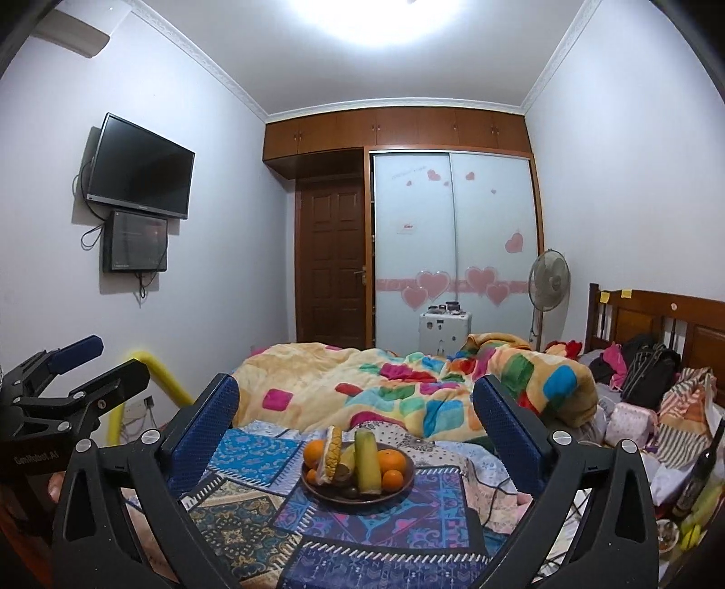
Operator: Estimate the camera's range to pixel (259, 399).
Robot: 0.83 m
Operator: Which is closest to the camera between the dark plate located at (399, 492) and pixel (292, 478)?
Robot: The dark plate located at (399, 492)
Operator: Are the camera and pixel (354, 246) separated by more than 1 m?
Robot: Yes
